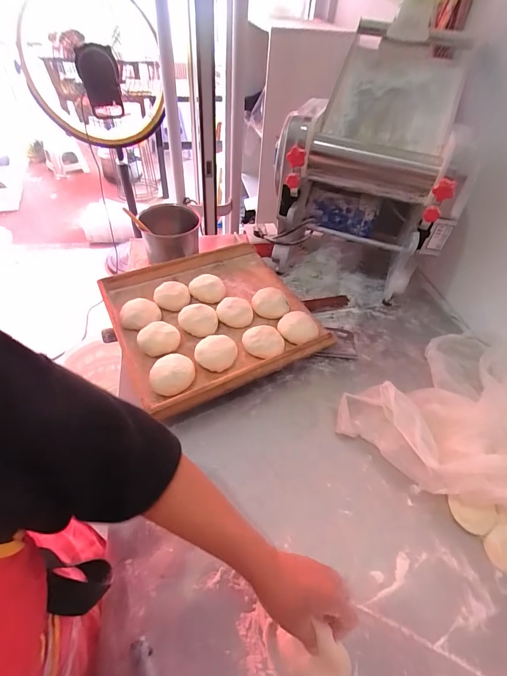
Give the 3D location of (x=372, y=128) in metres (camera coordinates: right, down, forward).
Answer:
(0.248, -0.435, 0.683)

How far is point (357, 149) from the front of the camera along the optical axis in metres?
0.637

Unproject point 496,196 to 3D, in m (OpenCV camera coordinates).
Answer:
(0.774, -0.450, 1.045)

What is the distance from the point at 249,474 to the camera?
0.529 meters

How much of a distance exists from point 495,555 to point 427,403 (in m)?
0.226

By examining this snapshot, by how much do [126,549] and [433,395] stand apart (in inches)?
21.46

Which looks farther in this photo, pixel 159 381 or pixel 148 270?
pixel 148 270

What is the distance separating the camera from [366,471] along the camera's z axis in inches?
21.27

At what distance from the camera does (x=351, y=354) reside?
703mm

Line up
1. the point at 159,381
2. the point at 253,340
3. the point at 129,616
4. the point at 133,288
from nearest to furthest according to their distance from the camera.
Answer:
1. the point at 129,616
2. the point at 159,381
3. the point at 253,340
4. the point at 133,288

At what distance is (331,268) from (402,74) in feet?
1.496

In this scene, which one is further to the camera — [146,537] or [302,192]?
[302,192]

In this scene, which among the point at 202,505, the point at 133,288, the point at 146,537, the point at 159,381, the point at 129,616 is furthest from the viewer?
the point at 133,288

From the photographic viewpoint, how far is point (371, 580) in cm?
44.5

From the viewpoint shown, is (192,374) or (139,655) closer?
(139,655)

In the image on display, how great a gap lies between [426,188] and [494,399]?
1.338 feet

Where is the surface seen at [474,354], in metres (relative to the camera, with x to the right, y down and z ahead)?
(0.468, 0.034, 0.694)

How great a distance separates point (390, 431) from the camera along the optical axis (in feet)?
1.812

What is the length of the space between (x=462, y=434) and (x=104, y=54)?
164.7cm

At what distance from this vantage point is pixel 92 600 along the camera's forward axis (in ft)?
1.171

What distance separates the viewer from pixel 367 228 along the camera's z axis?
802 mm

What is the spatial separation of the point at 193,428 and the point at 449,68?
970 mm

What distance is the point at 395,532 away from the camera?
0.485m
